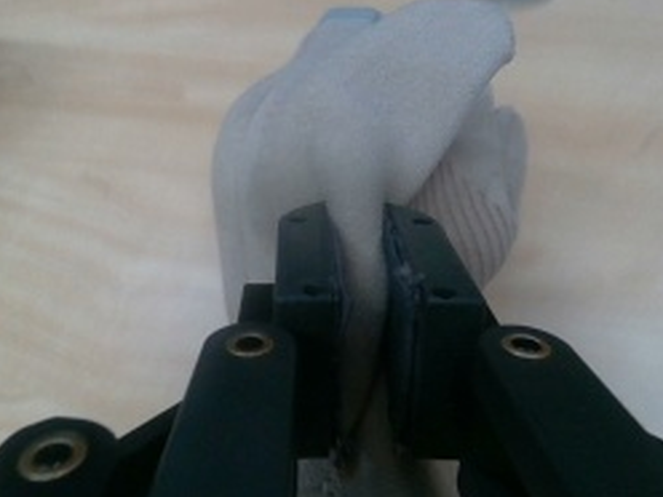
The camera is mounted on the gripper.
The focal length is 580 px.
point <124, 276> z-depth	8.7 in.
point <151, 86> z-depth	11.0 in.
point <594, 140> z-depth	9.0 in.
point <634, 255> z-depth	7.9 in.
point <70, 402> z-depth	7.7 in.
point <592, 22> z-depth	10.4 in.
